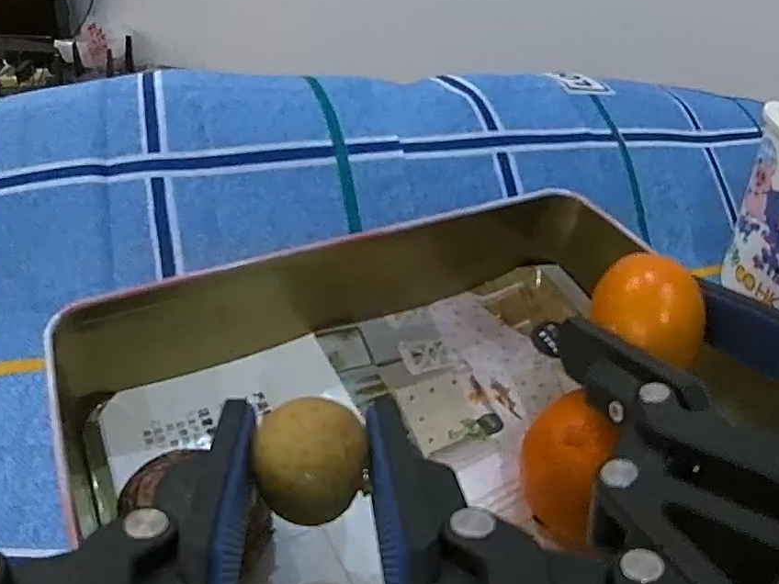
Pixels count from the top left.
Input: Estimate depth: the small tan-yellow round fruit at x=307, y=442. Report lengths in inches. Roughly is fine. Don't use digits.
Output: Four inches
